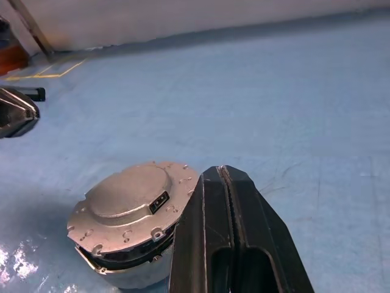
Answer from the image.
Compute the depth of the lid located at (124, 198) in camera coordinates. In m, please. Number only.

0.16

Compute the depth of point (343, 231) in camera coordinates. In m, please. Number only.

0.16

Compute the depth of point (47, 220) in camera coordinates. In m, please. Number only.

0.26

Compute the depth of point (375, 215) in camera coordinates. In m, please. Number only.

0.17

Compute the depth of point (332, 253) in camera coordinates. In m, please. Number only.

0.16

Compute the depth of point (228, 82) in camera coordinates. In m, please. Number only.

0.39

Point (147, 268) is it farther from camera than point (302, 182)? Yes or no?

No.

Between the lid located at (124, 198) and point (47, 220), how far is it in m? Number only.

0.15

